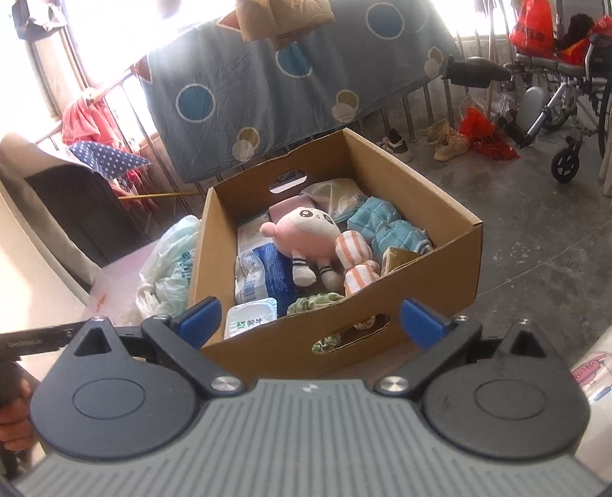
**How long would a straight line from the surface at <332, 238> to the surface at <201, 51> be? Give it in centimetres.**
Roughly 140.0 cm.

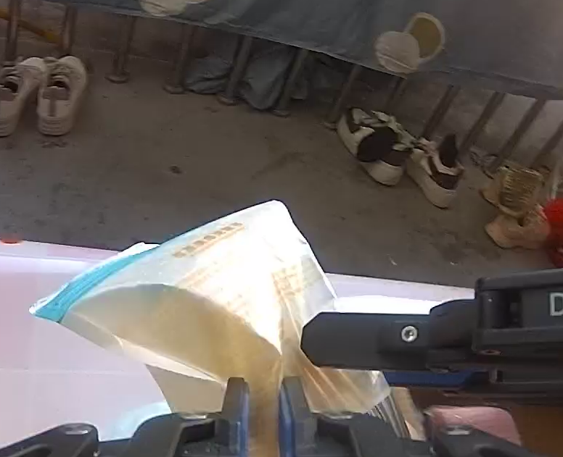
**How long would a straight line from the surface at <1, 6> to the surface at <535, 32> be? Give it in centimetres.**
Roughly 144.4 cm.

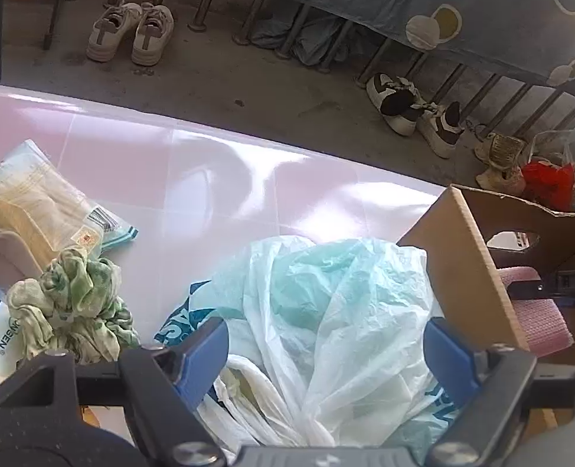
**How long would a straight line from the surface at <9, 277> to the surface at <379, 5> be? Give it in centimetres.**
Roughly 130.4 cm.

